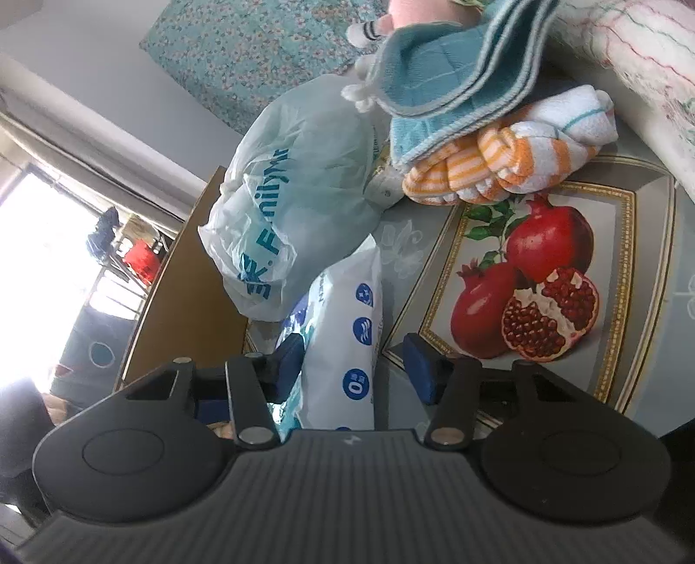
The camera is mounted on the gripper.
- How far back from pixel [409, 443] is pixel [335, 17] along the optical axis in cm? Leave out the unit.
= 125.1
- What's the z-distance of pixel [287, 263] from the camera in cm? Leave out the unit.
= 23.4
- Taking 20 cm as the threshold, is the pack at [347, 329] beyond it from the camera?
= no
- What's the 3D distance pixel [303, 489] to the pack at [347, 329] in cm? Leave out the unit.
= 9.1
